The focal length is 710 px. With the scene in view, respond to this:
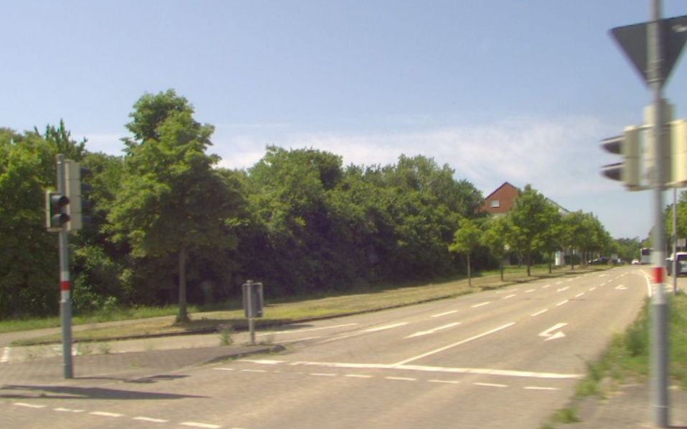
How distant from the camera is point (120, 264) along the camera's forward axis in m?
35.2

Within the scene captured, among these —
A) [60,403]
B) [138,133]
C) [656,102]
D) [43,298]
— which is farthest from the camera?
[138,133]

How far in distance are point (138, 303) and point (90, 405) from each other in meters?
27.5

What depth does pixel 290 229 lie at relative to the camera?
49.8m

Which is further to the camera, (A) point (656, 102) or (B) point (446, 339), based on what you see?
(B) point (446, 339)

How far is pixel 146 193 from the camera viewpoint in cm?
2261

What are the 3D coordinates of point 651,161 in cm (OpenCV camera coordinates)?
(314, -51, 749)

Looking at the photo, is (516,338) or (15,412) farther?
(516,338)

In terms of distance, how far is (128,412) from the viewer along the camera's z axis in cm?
815

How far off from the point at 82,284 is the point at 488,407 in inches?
1148

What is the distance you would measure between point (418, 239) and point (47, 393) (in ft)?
175

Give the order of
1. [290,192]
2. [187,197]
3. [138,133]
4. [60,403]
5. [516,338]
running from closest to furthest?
1. [60,403]
2. [516,338]
3. [187,197]
4. [138,133]
5. [290,192]

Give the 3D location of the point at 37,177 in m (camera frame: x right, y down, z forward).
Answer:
(-12.75, -1.49, 29.23)

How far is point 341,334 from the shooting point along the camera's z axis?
64.5ft

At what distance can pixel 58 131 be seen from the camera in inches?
1497

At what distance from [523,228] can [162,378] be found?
198 ft

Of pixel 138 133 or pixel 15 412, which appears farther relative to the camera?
pixel 138 133

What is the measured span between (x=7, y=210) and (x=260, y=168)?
81.1ft

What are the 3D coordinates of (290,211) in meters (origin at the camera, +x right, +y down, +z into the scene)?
(-3.60, -0.17, 47.80)

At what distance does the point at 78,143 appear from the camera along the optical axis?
3831cm

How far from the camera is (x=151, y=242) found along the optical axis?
2312 centimetres

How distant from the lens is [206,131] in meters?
24.6

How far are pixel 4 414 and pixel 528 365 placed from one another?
27.6 ft
